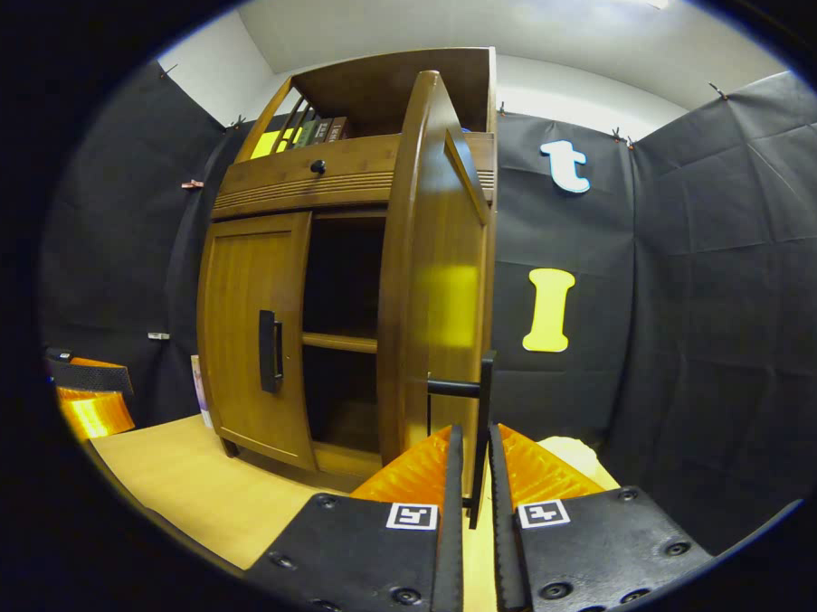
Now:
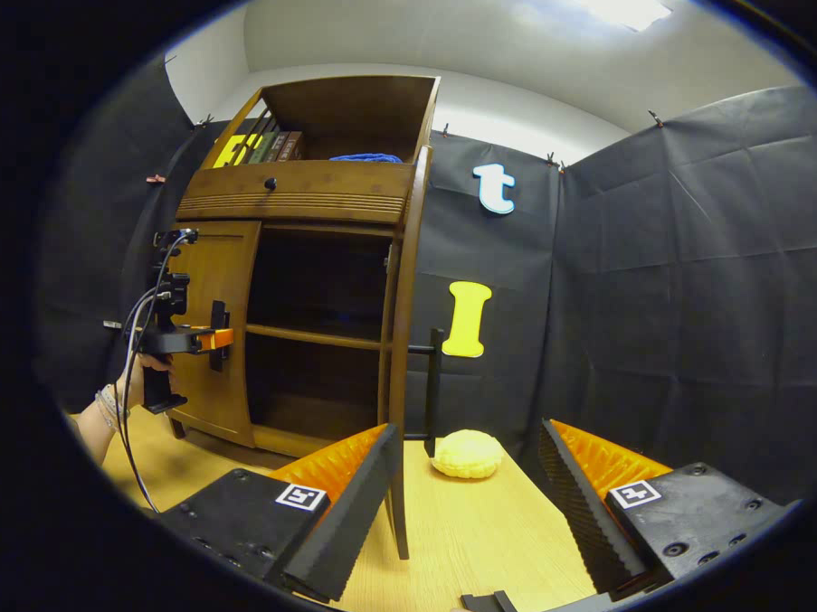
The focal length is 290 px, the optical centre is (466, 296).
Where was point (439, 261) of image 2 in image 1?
[515, 247]
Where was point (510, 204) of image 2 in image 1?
[585, 182]
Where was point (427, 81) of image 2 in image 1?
[480, 53]
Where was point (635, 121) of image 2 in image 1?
[691, 97]
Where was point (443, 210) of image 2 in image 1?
[515, 191]
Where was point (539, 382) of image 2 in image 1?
[625, 377]
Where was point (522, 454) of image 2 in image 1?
[601, 454]
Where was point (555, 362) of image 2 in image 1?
[644, 354]
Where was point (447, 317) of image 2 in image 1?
[528, 309]
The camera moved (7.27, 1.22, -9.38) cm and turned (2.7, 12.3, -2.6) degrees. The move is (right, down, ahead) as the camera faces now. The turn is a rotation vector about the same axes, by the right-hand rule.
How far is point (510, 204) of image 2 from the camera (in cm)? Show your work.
Same point in image 1: (585, 182)
Lens distortion: too large to triangulate
Estimated depth ≈ 119.5 cm
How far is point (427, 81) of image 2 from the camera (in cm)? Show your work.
Same point in image 1: (480, 53)
Lens distortion: too large to triangulate
Estimated depth ≈ 61.5 cm
